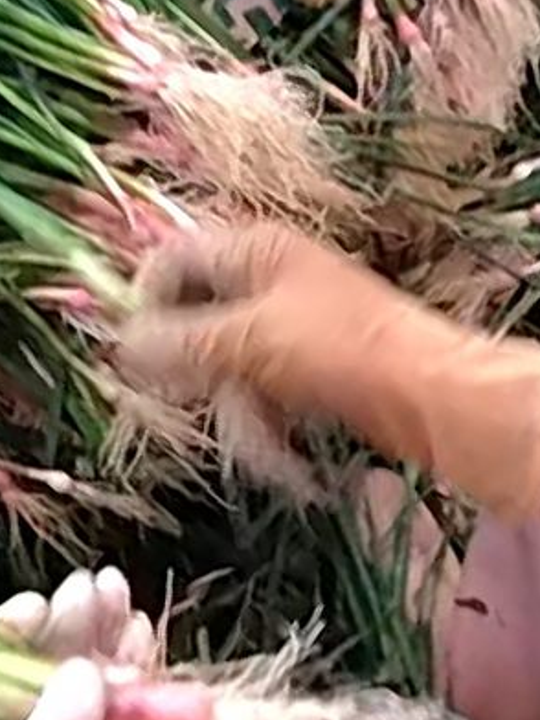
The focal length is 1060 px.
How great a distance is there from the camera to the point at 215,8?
25.59 inches

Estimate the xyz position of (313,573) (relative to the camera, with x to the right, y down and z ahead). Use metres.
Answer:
(0.028, 0.146, 0.766)

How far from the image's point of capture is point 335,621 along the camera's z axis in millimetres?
753

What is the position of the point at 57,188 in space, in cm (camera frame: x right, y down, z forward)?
(-11.1, -9.0, 54.5)

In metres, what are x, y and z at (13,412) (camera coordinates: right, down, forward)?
(-0.143, 0.029, 0.590)

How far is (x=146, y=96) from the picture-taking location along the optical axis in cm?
55.1

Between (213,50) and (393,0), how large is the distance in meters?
0.14

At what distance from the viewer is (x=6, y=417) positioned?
1.927ft

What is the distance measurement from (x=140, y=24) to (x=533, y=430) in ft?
1.13

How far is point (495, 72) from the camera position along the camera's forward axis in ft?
2.36

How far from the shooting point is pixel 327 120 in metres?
0.68

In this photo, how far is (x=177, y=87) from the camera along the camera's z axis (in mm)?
550

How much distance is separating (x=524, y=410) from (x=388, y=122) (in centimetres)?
36.5

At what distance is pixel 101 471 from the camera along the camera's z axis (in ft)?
1.90

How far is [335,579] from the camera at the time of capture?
2.517 ft
